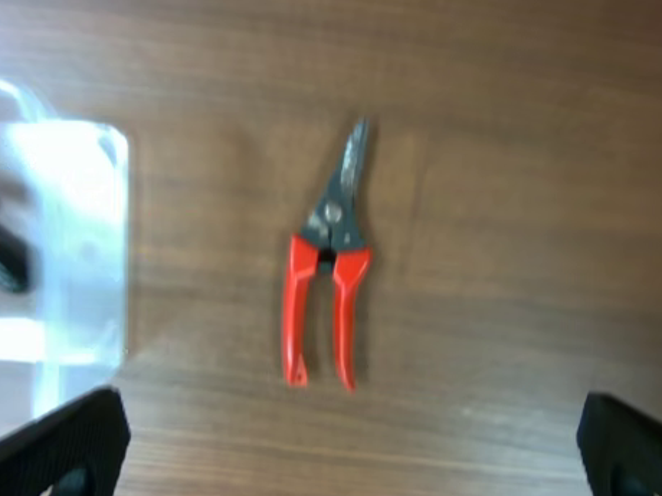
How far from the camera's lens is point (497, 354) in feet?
1.018

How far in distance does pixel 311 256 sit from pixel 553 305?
0.163 meters

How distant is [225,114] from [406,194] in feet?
0.409

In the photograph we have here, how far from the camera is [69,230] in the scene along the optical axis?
31.1 centimetres

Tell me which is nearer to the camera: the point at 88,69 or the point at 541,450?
the point at 88,69

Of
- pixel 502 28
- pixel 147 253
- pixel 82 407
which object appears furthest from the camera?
pixel 147 253

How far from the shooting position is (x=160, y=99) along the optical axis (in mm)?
295

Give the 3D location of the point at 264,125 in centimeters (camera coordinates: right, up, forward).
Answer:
(-4.2, 7.7, 29.4)

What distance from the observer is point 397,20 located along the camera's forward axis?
280mm

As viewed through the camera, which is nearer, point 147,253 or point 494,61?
point 494,61

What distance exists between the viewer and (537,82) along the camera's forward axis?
0.281m

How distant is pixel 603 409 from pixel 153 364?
29.9 cm

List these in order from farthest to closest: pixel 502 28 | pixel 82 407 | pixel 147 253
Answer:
pixel 147 253
pixel 502 28
pixel 82 407

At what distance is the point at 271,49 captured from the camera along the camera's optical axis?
0.941 ft

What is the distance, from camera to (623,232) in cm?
29.3

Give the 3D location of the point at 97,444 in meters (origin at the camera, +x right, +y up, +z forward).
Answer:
(-0.042, -0.036, 0.087)

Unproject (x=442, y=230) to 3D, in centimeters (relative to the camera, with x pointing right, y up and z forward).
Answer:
(7.2, 1.1, 29.9)

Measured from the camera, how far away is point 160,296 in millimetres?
316

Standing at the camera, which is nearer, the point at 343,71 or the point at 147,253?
the point at 343,71

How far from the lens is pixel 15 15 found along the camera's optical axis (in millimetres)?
291

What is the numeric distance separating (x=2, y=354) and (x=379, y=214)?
27.3cm

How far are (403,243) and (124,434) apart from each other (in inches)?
8.95

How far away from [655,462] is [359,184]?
0.793 ft
